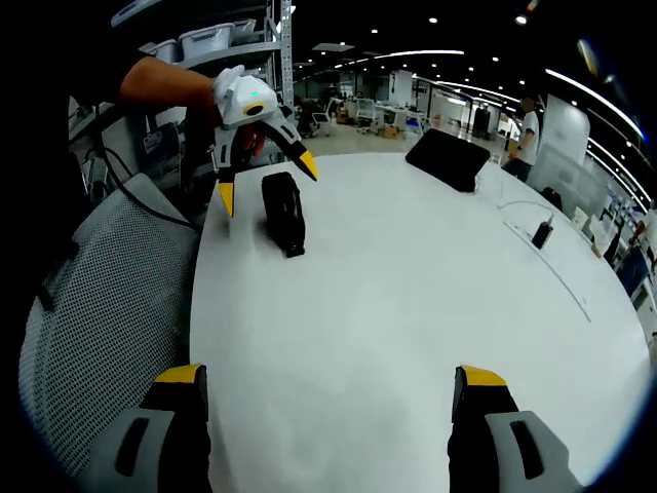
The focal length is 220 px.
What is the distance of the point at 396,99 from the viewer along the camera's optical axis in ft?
13.223

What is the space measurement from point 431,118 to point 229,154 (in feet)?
18.079

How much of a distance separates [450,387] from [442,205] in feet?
1.005

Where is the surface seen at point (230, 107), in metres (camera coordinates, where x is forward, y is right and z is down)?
(0.199, -0.124, -0.188)

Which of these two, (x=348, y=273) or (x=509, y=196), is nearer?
(x=348, y=273)

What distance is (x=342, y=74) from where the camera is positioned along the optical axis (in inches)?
150.95

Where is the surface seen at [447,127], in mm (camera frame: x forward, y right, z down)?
(3898, 2746, -3099)

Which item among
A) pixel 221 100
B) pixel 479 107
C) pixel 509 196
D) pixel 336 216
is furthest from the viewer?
pixel 479 107

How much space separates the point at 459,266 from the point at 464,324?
85mm

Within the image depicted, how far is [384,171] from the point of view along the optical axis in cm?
45.6

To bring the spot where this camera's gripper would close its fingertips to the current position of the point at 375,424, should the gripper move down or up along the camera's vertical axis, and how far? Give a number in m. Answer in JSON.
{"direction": "down", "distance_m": 0.067}

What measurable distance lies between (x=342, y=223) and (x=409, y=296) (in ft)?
0.475

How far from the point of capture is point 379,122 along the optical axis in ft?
11.455

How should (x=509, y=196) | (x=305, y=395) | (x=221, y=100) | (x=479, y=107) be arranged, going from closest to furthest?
(x=305, y=395), (x=221, y=100), (x=509, y=196), (x=479, y=107)

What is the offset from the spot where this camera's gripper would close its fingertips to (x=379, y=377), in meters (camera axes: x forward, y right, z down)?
(0.034, 0.037, 0.037)

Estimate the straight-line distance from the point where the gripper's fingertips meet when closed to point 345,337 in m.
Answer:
0.063

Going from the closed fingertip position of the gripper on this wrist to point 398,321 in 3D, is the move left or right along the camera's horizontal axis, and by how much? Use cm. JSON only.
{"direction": "right", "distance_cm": 6.2}

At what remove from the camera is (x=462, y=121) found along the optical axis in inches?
151.70

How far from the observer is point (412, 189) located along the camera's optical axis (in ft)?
1.270

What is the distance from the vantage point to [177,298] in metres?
0.228

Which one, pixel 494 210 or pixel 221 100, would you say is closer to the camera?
pixel 221 100

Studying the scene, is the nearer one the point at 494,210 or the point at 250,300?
the point at 250,300

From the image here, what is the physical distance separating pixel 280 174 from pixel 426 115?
17.891 ft

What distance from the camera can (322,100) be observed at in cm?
412.5

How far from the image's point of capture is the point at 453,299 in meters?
0.210

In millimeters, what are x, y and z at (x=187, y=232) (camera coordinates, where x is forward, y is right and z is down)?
(311, -244, -45)

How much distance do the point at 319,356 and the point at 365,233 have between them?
17.4 centimetres
